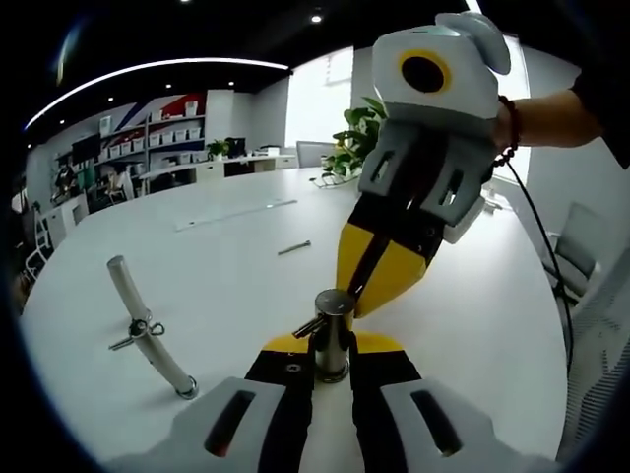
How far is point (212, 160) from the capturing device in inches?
111.58

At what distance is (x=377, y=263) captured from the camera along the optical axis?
0.342 feet

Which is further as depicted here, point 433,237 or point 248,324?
point 248,324

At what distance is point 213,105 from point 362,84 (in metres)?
3.899

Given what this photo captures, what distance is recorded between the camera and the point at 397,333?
0.505 ft

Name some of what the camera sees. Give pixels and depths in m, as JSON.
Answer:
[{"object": "pinched cotter pin", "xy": [307, 326], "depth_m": 0.091}]

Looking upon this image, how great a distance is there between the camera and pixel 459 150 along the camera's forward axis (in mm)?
97

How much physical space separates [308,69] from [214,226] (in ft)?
14.127

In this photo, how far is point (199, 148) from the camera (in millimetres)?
3979

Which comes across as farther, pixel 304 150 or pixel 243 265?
pixel 304 150

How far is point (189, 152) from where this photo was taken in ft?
12.492

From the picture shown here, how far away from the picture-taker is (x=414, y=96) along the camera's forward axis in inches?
3.48

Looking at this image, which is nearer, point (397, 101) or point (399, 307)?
point (397, 101)

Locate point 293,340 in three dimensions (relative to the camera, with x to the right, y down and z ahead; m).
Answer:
(-0.016, 0.048, 0.090)

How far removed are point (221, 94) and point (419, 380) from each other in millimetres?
6028

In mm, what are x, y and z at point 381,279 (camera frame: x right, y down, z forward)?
(27, 20, 101)

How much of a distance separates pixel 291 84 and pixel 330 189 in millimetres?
4312

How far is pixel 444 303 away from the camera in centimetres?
18.7
